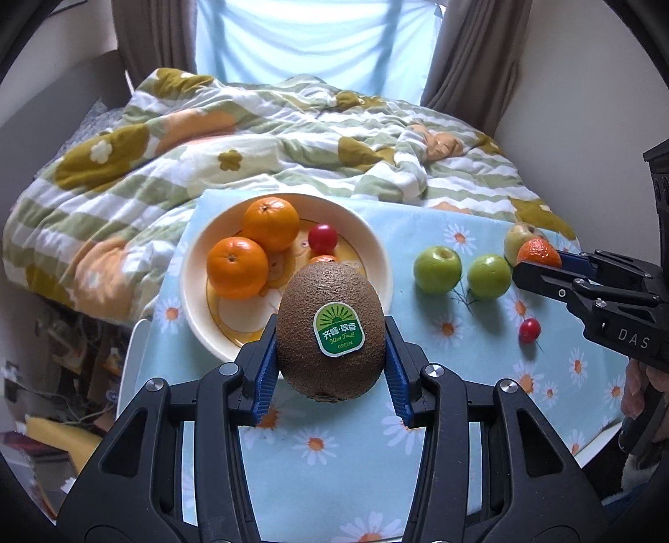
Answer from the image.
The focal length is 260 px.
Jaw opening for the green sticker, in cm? 1.8 cm
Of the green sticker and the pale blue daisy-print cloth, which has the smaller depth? The green sticker
